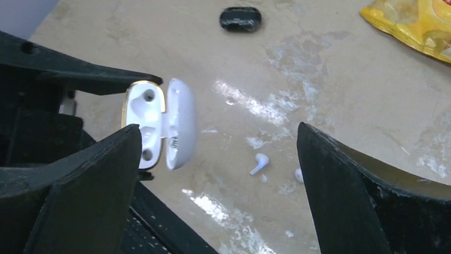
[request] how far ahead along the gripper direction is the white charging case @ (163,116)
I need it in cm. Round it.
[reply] Approx. 2 cm
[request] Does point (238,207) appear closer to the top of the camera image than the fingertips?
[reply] No
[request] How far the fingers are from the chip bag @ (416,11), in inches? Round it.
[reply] Approx. 14 in
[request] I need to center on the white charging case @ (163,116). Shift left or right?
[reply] Left
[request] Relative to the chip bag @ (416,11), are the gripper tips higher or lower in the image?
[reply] Lower
